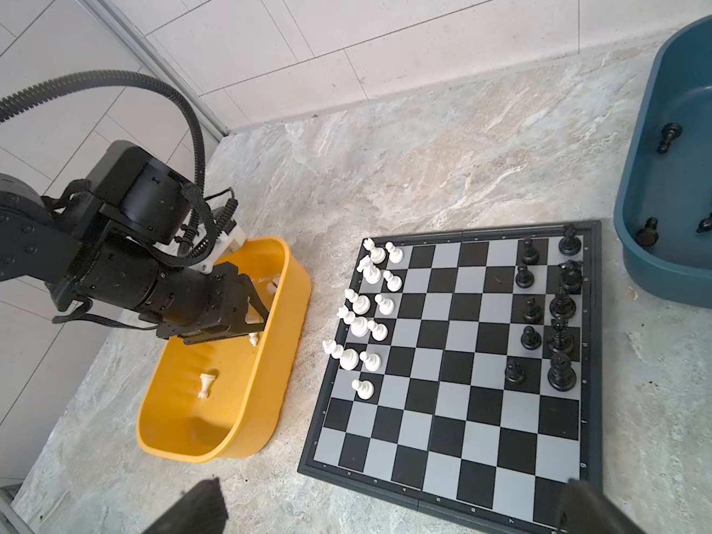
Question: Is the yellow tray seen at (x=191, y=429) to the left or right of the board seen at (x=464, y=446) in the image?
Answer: left

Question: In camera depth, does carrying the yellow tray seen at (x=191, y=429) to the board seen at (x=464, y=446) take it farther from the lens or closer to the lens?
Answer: closer

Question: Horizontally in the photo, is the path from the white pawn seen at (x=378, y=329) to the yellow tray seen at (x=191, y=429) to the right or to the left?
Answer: left

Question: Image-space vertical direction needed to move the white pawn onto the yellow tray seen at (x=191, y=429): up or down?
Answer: down

